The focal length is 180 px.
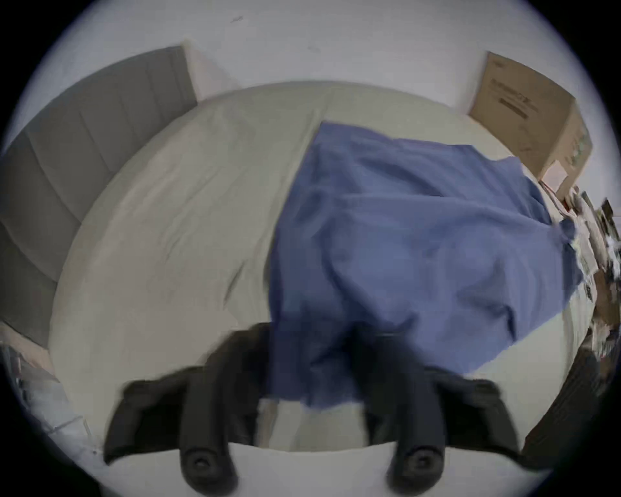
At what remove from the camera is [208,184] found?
191 mm

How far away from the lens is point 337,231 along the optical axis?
0.179m

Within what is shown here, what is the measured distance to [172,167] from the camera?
0.227 metres

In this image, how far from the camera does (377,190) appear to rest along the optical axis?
0.209 meters

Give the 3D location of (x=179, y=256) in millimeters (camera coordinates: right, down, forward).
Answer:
(-121, 6, 142)

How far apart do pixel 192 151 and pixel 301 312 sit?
320mm

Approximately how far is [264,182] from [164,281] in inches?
5.54

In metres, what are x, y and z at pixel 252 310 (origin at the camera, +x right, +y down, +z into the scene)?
(-0.040, 0.042, 0.119)

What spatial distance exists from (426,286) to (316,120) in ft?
1.040

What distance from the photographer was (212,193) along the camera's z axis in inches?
7.15

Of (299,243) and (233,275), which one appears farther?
(299,243)

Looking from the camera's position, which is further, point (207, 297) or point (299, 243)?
point (299, 243)

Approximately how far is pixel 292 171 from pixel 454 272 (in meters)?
0.199

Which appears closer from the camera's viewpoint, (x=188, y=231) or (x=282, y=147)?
(x=188, y=231)

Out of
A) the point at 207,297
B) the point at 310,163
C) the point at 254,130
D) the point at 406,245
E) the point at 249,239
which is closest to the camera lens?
the point at 207,297

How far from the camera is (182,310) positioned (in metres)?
0.118

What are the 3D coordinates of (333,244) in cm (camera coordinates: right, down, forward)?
(2.2, -0.4, 17.0)

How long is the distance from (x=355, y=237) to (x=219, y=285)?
0.128m

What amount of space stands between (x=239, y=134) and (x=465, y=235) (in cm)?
36.7

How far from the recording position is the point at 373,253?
0.514ft

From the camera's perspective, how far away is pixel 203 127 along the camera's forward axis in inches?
12.48

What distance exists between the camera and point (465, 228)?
0.173 m

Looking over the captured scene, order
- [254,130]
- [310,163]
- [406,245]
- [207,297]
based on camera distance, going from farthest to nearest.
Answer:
1. [254,130]
2. [310,163]
3. [406,245]
4. [207,297]
